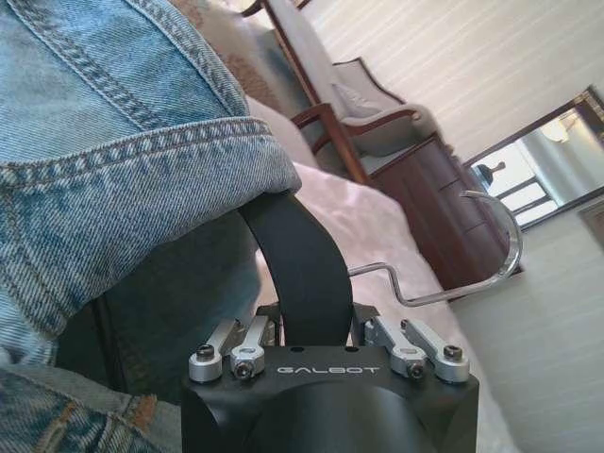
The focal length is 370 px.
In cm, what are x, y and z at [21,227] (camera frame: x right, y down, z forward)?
(-9.4, -0.1, 12.5)

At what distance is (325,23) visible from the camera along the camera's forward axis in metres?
3.828

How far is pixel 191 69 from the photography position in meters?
0.184

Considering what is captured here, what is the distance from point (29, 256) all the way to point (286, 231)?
0.108m

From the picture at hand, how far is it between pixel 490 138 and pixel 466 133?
7.43 inches

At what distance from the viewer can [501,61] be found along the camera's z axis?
117.86 inches

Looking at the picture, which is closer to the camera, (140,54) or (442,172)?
(140,54)

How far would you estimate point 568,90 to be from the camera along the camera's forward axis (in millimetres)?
2748

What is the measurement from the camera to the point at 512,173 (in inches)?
113.92

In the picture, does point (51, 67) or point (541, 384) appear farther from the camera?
point (541, 384)

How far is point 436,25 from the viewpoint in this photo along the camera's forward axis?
327.0 cm

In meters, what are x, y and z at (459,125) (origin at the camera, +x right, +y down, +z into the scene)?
(1.377, -0.891, 3.144)

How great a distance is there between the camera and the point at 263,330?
0.153 metres

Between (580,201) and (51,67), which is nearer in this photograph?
(51,67)

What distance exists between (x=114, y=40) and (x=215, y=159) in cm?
8.3

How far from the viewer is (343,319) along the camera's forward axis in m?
0.192

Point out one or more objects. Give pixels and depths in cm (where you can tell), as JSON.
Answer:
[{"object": "denim", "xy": [114, 160], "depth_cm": 13.8}, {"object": "black clothes hanger", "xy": [300, 269]}]

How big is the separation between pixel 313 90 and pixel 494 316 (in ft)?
7.538
